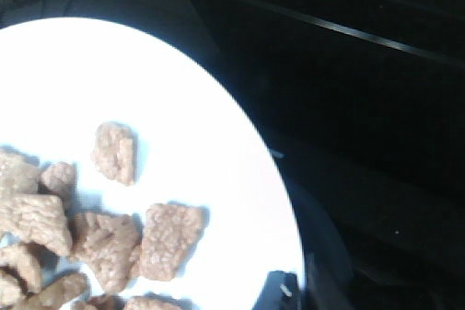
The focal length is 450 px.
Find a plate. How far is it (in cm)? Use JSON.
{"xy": [76, 74], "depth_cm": 15.8}
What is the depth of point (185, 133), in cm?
15.6
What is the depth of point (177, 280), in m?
0.163
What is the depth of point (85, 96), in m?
0.165
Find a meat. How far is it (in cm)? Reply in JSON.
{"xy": [175, 226], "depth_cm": 15.9}
